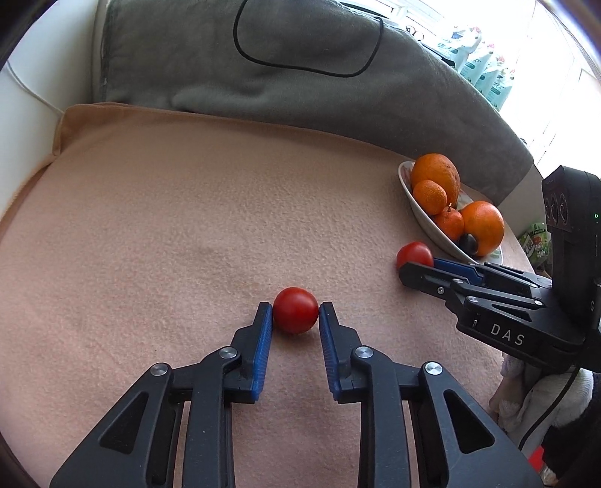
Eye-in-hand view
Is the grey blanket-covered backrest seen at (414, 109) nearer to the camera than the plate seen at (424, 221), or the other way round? the plate
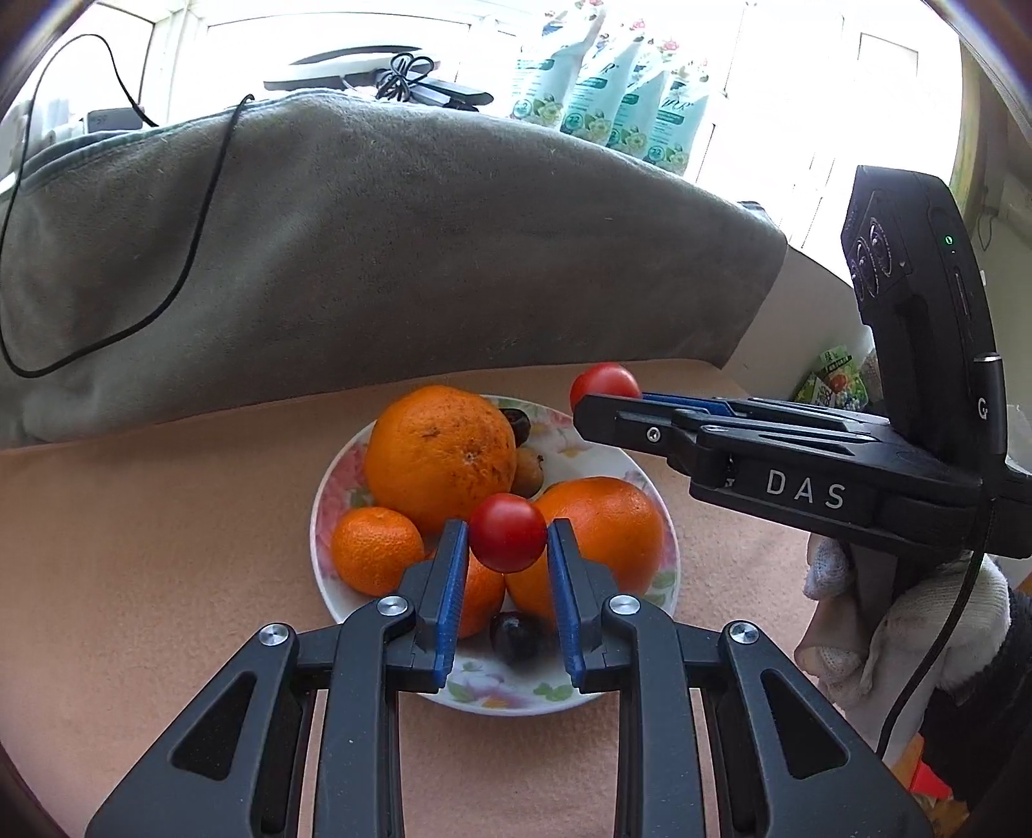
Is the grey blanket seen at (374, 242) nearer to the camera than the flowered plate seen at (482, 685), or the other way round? the flowered plate
